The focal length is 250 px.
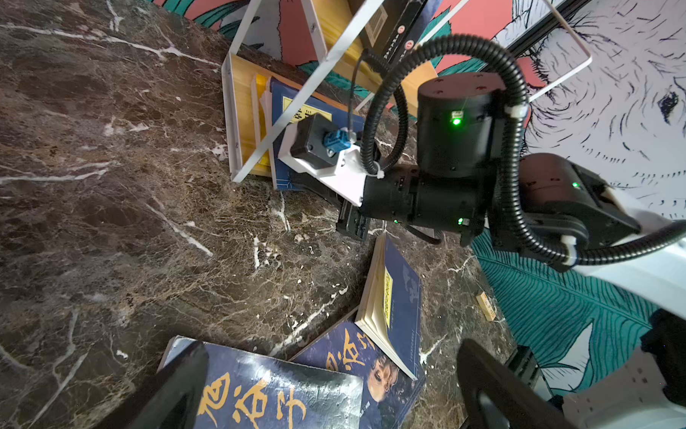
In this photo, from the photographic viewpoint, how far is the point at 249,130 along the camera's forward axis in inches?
13.65

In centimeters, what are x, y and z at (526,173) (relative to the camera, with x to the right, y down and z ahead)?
(15.3, -3.3, 22.2)

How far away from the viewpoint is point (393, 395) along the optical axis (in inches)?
14.33

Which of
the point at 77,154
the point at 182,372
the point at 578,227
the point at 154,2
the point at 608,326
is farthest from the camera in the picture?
the point at 608,326

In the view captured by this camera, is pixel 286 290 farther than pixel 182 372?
Yes

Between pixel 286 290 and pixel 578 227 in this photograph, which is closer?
pixel 578 227

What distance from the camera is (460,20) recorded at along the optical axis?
24.81 inches

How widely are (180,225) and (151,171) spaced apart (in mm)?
68

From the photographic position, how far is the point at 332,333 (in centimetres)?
33.1

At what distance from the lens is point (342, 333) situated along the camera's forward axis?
1.121ft

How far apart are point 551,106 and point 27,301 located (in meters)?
1.021

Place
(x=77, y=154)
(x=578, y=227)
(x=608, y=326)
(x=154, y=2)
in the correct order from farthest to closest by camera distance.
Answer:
(x=608, y=326) > (x=154, y=2) > (x=77, y=154) > (x=578, y=227)

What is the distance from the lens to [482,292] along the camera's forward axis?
0.708 m

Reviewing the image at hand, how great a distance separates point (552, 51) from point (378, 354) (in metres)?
0.863

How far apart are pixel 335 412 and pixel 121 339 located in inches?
8.50

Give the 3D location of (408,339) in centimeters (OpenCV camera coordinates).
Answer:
(10.1, 18.2, 41.0)

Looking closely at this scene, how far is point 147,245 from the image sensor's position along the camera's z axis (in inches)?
9.82

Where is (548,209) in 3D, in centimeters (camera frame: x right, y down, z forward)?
(15.3, -0.4, 20.0)

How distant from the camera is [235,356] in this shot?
0.242m

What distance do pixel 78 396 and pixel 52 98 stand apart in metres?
0.264

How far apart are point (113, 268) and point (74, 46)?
0.252 meters

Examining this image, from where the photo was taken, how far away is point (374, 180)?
0.828ft

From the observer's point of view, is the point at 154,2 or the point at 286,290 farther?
the point at 154,2
